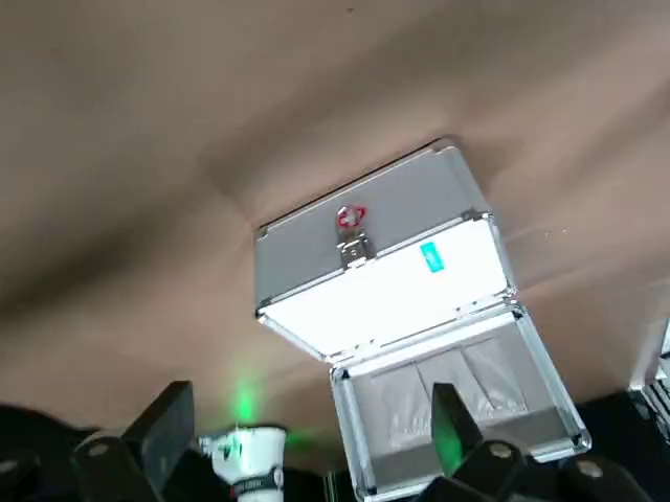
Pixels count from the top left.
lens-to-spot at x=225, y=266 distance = 52.9 centimeters
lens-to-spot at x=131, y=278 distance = 52.3 centimeters
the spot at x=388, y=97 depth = 37.9 centimeters
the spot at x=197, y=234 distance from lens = 47.8 centimeters
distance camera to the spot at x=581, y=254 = 63.2 centimeters
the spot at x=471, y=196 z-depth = 36.0 centimeters
